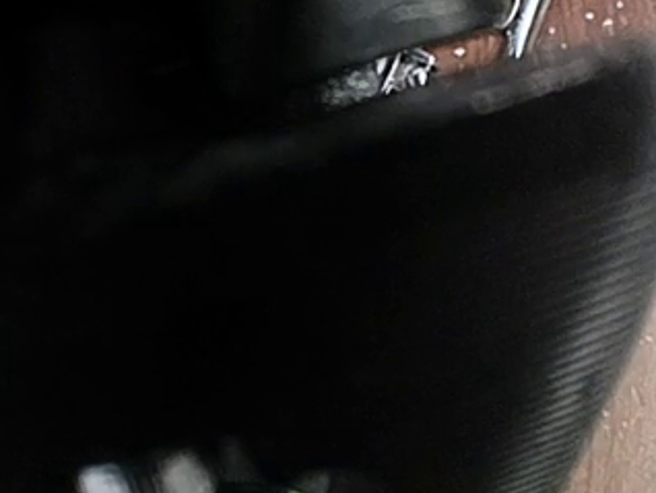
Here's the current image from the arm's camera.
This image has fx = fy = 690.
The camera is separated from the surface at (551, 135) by 35mm.
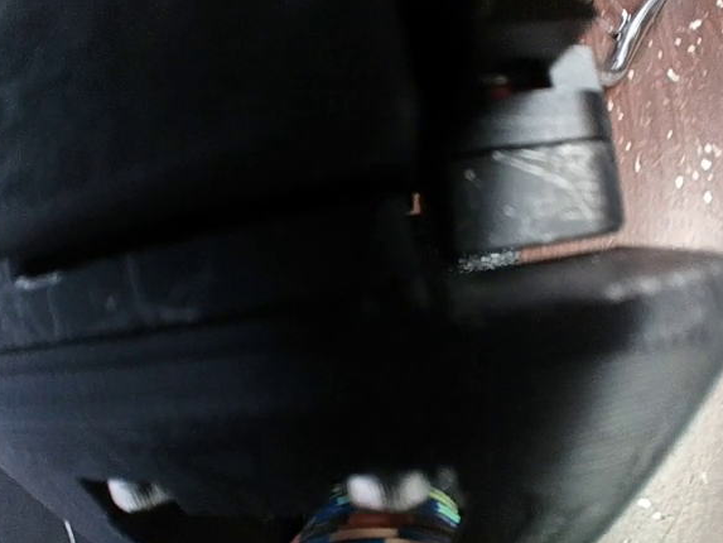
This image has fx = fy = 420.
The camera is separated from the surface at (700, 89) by 135mm.
